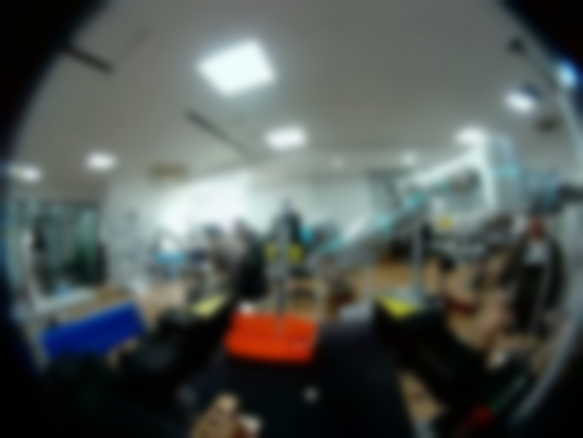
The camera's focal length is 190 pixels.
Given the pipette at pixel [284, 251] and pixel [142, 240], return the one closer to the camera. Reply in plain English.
Going with the pipette at pixel [284, 251].
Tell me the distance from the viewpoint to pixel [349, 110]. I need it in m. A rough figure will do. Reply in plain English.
Estimated at 2.3 m.
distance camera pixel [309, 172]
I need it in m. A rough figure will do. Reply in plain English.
Roughly 5.0 m.
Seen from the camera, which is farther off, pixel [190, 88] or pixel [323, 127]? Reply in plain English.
Looks like pixel [323, 127].
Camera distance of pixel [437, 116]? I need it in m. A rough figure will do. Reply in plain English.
2.1 m, roughly.
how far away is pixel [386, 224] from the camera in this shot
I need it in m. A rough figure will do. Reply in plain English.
It's roughly 0.6 m from the lens.
